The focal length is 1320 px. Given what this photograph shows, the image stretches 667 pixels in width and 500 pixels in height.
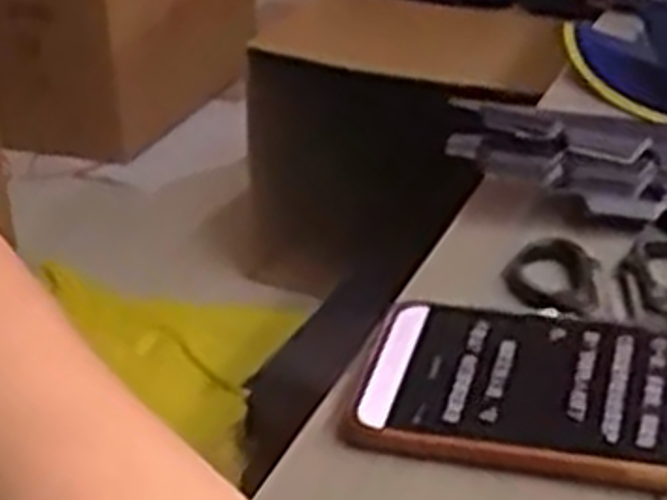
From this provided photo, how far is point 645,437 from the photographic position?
41.4 centimetres

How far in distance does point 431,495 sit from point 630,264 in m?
0.16

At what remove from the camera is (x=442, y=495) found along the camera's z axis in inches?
16.30

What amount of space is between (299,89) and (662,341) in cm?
165.7

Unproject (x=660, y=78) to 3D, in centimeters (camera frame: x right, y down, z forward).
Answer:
(16.5, -8.7, 68.5)

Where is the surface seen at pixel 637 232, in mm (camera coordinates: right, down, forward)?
(124, -7, 554)

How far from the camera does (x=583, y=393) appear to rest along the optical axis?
16.92 inches

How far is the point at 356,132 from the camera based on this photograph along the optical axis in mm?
1993

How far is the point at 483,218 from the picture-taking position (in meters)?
0.58

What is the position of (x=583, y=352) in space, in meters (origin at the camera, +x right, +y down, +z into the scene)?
(0.083, 0.034, 0.449)

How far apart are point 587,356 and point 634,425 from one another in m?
0.04

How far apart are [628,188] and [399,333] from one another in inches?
5.40

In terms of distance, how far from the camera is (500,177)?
0.58 m

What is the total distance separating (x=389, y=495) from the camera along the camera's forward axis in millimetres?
420

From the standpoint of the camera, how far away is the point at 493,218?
1.898 ft

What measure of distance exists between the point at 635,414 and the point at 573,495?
0.116 feet

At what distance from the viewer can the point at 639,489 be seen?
0.40 m
